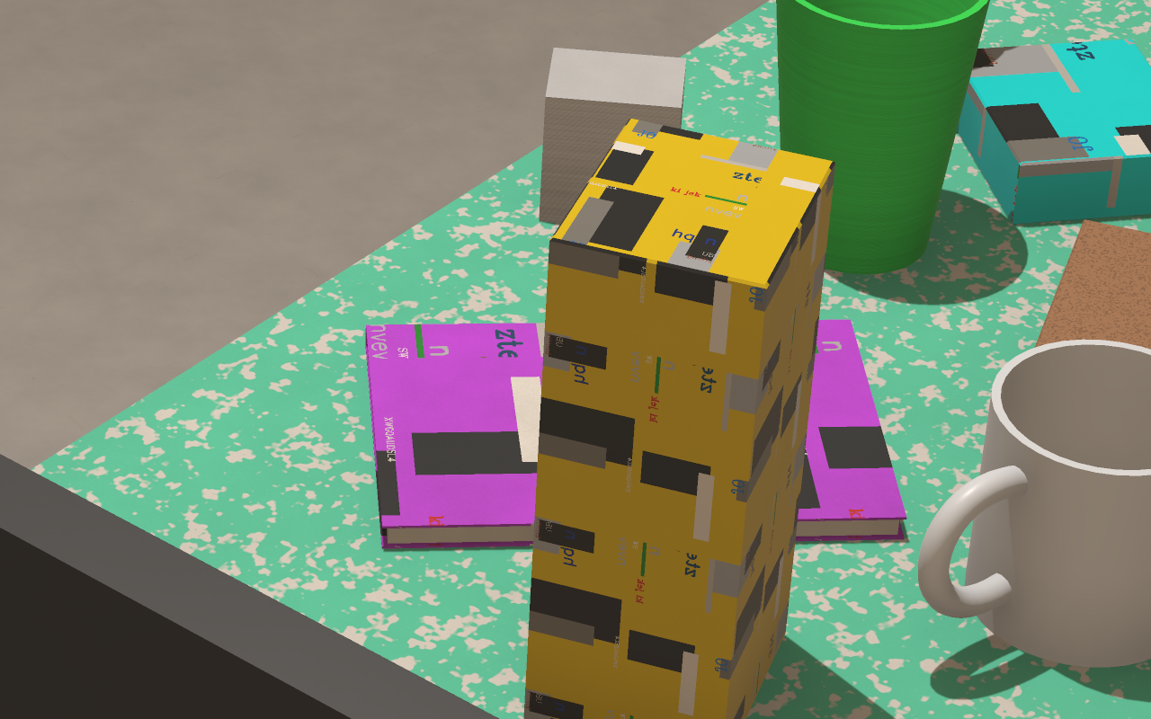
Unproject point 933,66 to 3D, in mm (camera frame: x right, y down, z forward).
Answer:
(128, -104, 1257)

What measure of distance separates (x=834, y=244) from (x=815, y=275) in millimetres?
267

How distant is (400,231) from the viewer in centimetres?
297.1

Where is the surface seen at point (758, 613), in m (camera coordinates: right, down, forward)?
(0.056, 0.078, 1.077)

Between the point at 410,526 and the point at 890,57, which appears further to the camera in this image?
the point at 890,57

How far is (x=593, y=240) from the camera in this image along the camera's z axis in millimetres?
990

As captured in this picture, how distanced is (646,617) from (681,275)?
0.402 ft

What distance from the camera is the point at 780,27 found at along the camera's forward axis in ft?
4.190

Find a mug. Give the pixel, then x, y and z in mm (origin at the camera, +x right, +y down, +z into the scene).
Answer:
(1056, 511), at (150, 48, 1099)

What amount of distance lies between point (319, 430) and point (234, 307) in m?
1.660

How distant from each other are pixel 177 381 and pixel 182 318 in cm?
162.2

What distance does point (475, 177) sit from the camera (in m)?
3.049

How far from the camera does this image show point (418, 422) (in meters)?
1.204

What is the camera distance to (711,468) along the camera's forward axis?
101.4cm

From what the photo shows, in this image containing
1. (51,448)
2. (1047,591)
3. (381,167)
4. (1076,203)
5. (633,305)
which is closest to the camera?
(633,305)

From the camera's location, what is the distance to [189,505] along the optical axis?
1175 millimetres

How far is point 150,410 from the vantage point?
1.219 meters

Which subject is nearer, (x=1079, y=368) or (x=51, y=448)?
(x=1079, y=368)
